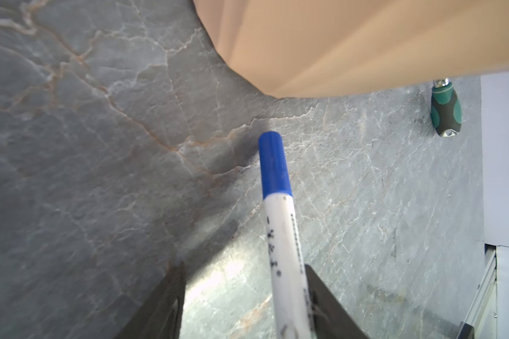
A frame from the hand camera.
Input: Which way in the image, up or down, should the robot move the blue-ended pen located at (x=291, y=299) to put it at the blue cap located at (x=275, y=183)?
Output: up
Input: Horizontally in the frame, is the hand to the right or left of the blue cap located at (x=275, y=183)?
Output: left
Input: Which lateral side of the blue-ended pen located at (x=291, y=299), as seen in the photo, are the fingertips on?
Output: left
